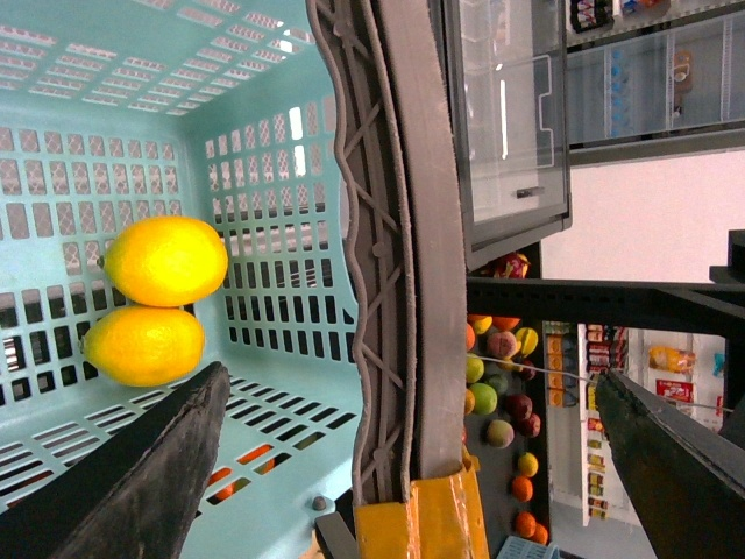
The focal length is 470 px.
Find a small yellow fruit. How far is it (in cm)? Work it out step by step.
Position in the image: (143, 346)
Endpoints: (139, 386), (146, 306)
Size in pixels = √((146 - 139)² + (386 - 306)²) = 80 px
Actual size ≈ 5.4 cm
Depth = focal length × actual size / size in pixels = 470 × 5.4 / 80 = 31.7 cm
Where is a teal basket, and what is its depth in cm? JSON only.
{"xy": [146, 107], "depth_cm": 34.1}
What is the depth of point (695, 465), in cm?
7.4
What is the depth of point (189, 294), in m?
0.330
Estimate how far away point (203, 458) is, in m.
0.091
